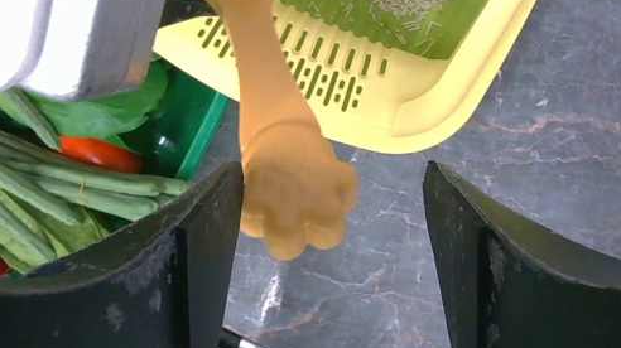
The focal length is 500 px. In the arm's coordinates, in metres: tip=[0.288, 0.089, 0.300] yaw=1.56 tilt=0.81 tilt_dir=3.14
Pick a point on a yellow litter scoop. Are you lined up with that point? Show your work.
Yellow litter scoop: pixel (299, 188)
Going straight down, the gripper lands at: (331, 166)
Offset right in the picture ≈ -0.010 m
Offset up in the picture ≈ -0.006 m
Picture right, in the arm's axes = (cos(yaw), sin(yaw)) = (cos(1.56), sin(1.56)) = (0.011, 1.000)
Picture up, in the arm's axes = (-sin(yaw), cos(yaw)) = (-1.000, 0.011)
Move = offset right × picture right + offset up × picture up = -0.010 × (0.011, 1.000) + (-0.006) × (-1.000, 0.011) = (0.006, -0.010) m
Target = tip + move = (0.288, 0.089) + (0.006, -0.010) = (0.294, 0.079) m
Length of the move = √(0.006² + (-0.010)²) = 0.012 m
Lined up (within 0.02 m)? 0.012 < 0.02, so yes
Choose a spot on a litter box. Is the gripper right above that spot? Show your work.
Litter box: pixel (381, 98)
Going straight down, the gripper lands at: (331, 166)
Offset right in the picture ≈ 0.034 m
Offset up in the picture ≈ 0.014 m
Picture right, in the arm's axes = (cos(yaw), sin(yaw)) = (cos(1.56), sin(1.56)) = (0.011, 1.000)
Picture up, in the arm's axes = (-sin(yaw), cos(yaw)) = (-1.000, 0.011)
Move = offset right × picture right + offset up × picture up = 0.034 × (0.011, 1.000) + 0.014 × (-1.000, 0.011) = (-0.014, 0.034) m
Target = tip + move = (0.288, 0.089) + (-0.014, 0.034) = (0.274, 0.123) m
Length of the move = √((-0.014)² + 0.034²) = 0.037 m
Lined up (within 0.02 m)? 0.037 ≥ 0.02, so no
